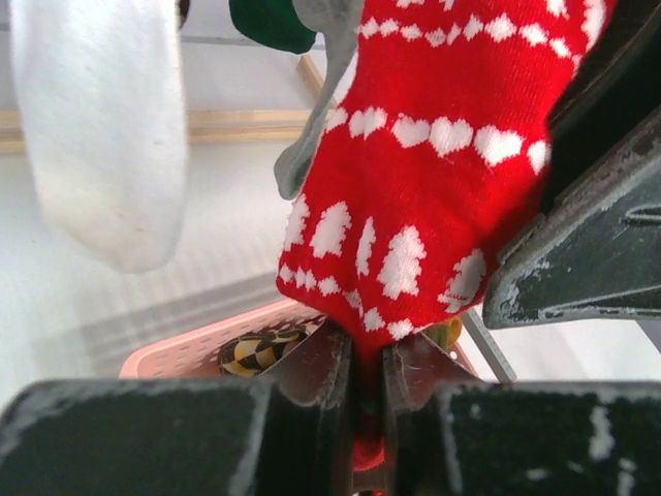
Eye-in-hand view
Of pixel (234, 231) and pixel (461, 194), which one is farther from the camera? -> Pixel (234, 231), by depth.
Is pixel (264, 235) located more distant from the camera compared to pixel (104, 279)? -> Yes.
Along the viewing direction, how far away is pixel (351, 181)? -> Roughly 10.5 cm from the viewpoint.
Tell me how far into the scene pixel (202, 362) sits, measured from the camera. -> It's about 35.7 cm away.
Tell me the distance between pixel (264, 235) and pixel (461, 194). -> About 39.9 cm.
Say whether pixel (268, 300) is located less than 20 cm from the camera that shot this. -> No.
